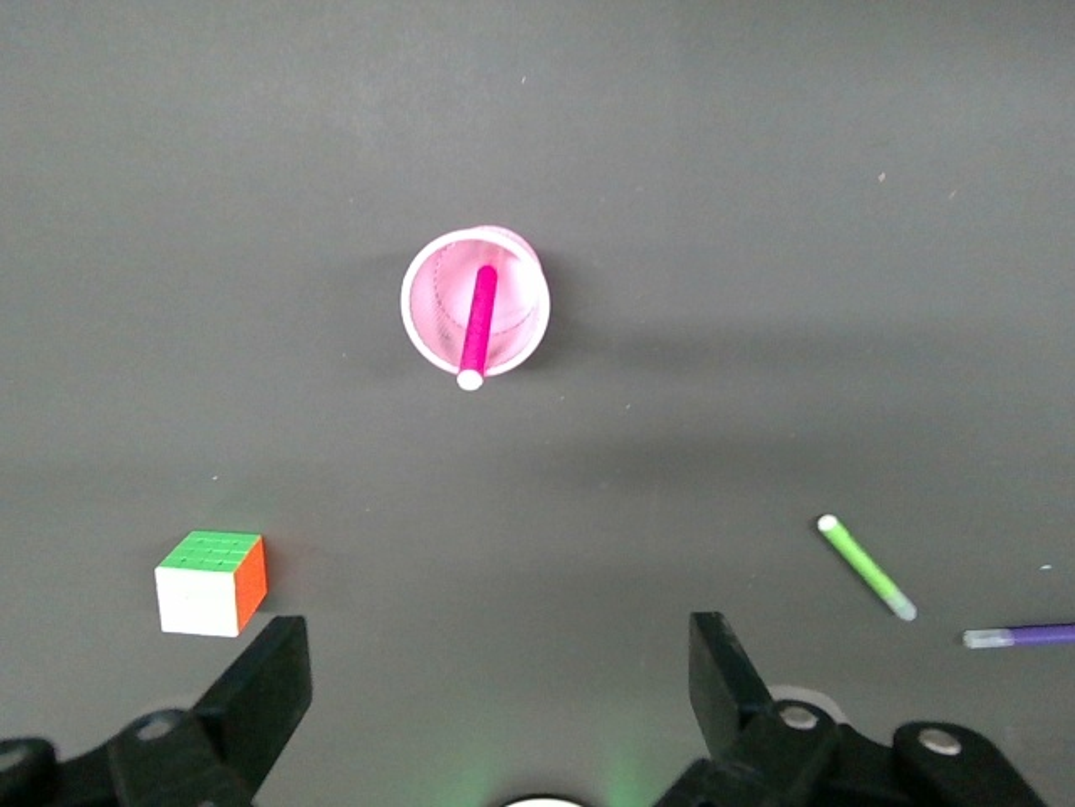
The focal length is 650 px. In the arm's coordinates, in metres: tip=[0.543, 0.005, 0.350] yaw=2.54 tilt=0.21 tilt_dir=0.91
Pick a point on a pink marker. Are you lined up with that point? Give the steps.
Pink marker: pixel (479, 327)
Spot straight below the gripper: (534, 354)
Gap right in the image ≈ -0.032 m
Gap up in the image ≈ 0.038 m
Image right, in the arm's axes = (cos(yaw), sin(yaw)) = (cos(2.54), sin(2.54)) = (-0.824, 0.566)
Image up, in the arm's axes = (-sin(yaw), cos(yaw)) = (-0.566, -0.824)
Move = gap right × image right + gap up × image up = -0.032 × (-0.824, 0.566) + 0.038 × (-0.566, -0.824) = (0.005, -0.049) m
New position = tip + move = (0.543, 0.005) + (0.005, -0.049) = (0.548, -0.044) m
Distance to move = √(0.005² + (-0.049)²) = 0.049 m
Lined up (within 0.02 m)? 0.049 ≥ 0.02, so no
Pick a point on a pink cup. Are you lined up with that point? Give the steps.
Pink cup: pixel (439, 318)
Spot straight below the gripper: (534, 354)
Gap right in the image ≈ -0.068 m
Gap up in the image ≈ 0.035 m
Image right, in the arm's axes = (cos(yaw), sin(yaw)) = (cos(2.54), sin(2.54)) = (-0.824, 0.566)
Image up, in the arm's axes = (-sin(yaw), cos(yaw)) = (-0.566, -0.824)
Move = gap right × image right + gap up × image up = -0.068 × (-0.824, 0.566) + 0.035 × (-0.566, -0.824) = (0.036, -0.067) m
New position = tip + move = (0.543, 0.005) + (0.036, -0.067) = (0.579, -0.062) m
Distance to move = √(0.036² + (-0.067)²) = 0.076 m
Lined up (within 0.02 m)? 0.076 ≥ 0.02, so no
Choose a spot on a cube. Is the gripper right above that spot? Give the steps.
Cube: pixel (210, 580)
Spot straight below the gripper: (534, 354)
Gap right in the image ≈ -0.256 m
Gap up in the image ≈ -0.162 m
Image right, in the arm's axes = (cos(yaw), sin(yaw)) = (cos(2.54), sin(2.54)) = (-0.824, 0.566)
Image up, in the arm's axes = (-sin(yaw), cos(yaw)) = (-0.566, -0.824)
Move = gap right × image right + gap up × image up = -0.256 × (-0.824, 0.566) + (-0.162) × (-0.566, -0.824) = (0.303, -0.011) m
New position = tip + move = (0.543, 0.005) + (0.303, -0.011) = (0.846, -0.006) m
Distance to move = √(0.303² + (-0.011)²) = 0.303 m
Lined up (within 0.02 m)? 0.303 ≥ 0.02, so no
